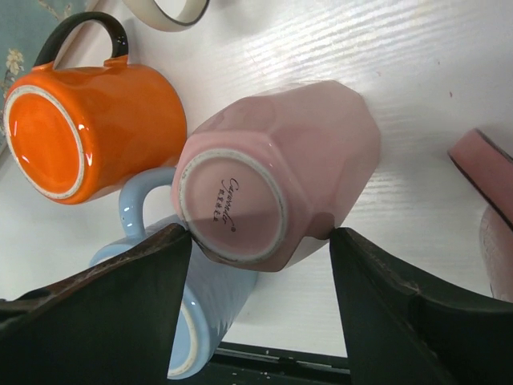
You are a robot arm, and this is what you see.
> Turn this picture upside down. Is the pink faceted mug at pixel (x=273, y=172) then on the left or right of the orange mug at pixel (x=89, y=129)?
Left.
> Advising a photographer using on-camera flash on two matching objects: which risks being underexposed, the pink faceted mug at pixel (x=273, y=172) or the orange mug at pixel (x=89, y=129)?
The orange mug.
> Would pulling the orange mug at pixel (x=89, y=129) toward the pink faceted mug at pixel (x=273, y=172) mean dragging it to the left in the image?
No.
